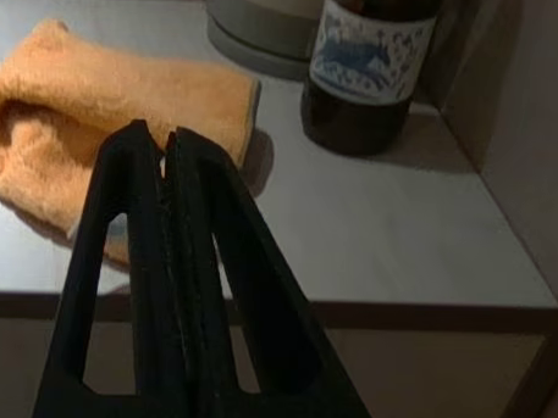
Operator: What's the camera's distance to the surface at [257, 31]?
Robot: 55.2 cm, roughly.
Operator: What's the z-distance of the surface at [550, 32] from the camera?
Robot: Approximately 44.4 cm.
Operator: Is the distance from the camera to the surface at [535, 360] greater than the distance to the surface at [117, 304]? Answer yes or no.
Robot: yes
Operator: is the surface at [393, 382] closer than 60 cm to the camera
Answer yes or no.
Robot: yes
